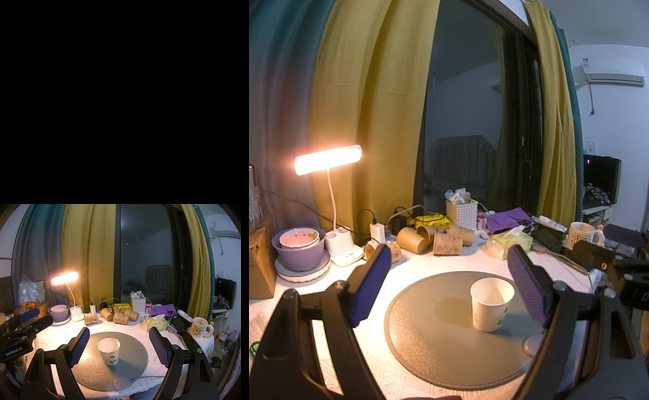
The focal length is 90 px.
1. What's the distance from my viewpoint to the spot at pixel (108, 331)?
48.7 cm.
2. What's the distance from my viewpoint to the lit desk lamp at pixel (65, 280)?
43.5 cm.
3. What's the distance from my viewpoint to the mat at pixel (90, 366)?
25.6 cm.
